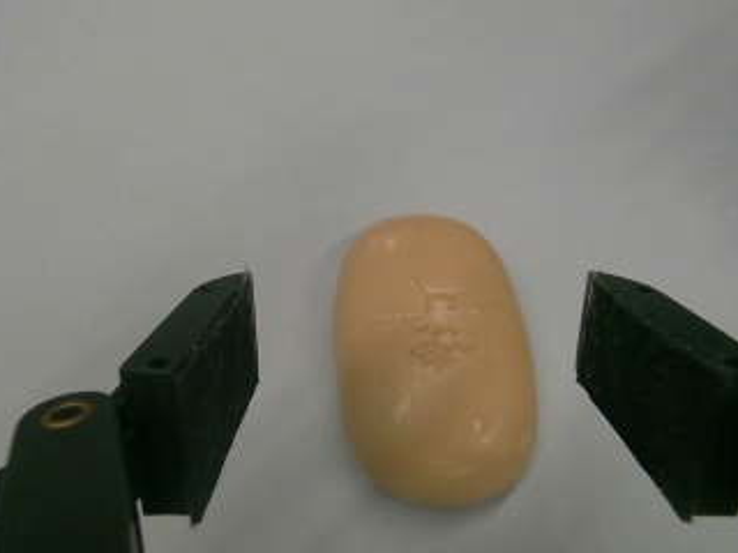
Q: What is the real-world size of the soap seen at (434, 346) at its longest? No need to be exact. Don't use digits.
A: Nine centimetres.
Q: Looking at the picture, what's the actual width of the soap seen at (434, 346)? No need to be exact. Don't use digits.
A: Six centimetres.
